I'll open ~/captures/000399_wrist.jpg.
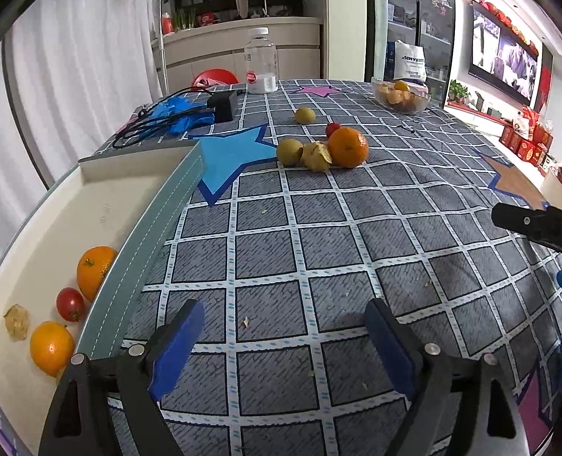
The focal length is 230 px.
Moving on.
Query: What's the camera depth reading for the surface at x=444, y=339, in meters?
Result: 0.094
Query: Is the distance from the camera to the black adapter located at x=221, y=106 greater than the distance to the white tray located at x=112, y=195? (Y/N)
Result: Y
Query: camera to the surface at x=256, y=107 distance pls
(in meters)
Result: 0.370
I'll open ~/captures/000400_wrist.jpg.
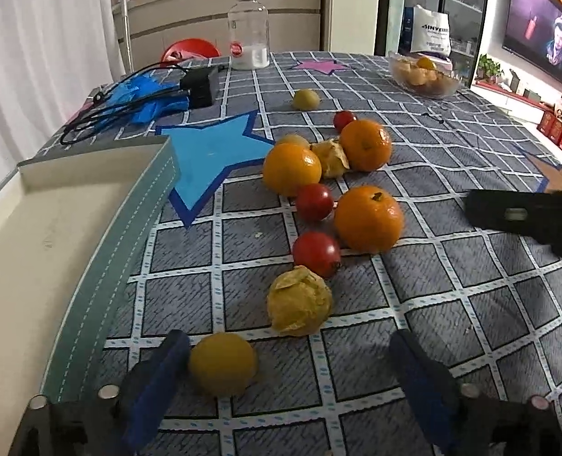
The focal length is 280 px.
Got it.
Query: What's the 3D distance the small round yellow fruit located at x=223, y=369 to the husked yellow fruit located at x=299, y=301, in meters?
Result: 0.039
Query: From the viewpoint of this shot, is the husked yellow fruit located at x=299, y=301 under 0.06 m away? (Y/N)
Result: N
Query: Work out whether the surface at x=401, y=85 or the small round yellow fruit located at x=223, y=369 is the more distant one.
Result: surface at x=401, y=85
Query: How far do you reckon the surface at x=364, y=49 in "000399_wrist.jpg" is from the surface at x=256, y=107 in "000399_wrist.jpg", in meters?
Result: 1.351
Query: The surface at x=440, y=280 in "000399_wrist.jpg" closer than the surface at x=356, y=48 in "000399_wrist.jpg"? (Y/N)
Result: Y
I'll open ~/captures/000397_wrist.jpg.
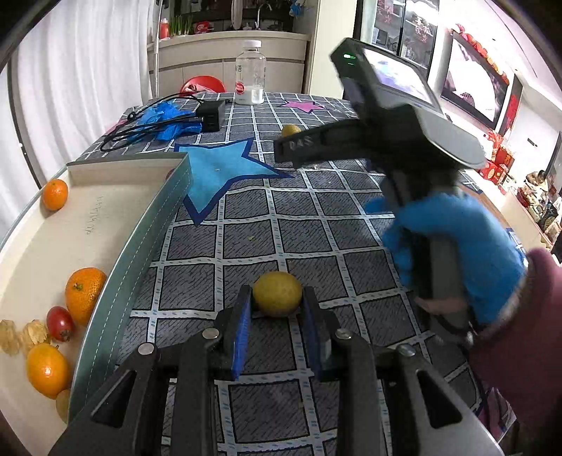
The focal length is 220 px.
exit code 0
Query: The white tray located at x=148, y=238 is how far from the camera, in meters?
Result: 0.128
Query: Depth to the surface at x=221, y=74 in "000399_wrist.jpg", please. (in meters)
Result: 1.100
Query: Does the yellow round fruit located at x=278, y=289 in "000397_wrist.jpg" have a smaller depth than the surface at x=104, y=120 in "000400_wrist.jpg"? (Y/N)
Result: Y
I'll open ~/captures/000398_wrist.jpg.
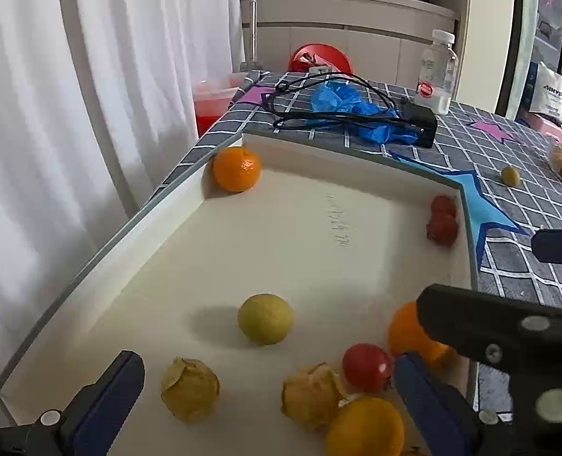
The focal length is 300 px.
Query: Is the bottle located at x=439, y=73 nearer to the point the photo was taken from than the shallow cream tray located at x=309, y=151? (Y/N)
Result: N
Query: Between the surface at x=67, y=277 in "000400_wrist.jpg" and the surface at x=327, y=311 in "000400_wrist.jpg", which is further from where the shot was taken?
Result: surface at x=67, y=277 in "000400_wrist.jpg"
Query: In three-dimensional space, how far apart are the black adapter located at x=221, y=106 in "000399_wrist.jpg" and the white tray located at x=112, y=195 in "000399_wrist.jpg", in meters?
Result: 0.201
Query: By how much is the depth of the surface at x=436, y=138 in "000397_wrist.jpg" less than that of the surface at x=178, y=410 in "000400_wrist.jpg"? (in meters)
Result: 0.026
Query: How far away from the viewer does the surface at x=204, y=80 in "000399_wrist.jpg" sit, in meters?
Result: 1.064
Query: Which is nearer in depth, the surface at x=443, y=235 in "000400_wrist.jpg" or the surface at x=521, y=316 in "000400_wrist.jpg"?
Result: surface at x=521, y=316 in "000400_wrist.jpg"
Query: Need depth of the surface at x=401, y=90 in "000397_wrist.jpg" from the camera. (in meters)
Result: 0.092
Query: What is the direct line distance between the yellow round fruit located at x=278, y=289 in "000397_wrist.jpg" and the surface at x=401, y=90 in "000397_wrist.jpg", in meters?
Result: 0.140
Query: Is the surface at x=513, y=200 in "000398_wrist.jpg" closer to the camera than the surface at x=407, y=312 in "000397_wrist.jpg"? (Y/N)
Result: N
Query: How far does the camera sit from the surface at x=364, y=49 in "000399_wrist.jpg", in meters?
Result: 1.109
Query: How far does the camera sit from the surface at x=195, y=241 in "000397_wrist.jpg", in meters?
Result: 0.152
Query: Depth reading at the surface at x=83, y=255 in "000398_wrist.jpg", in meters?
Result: 0.515
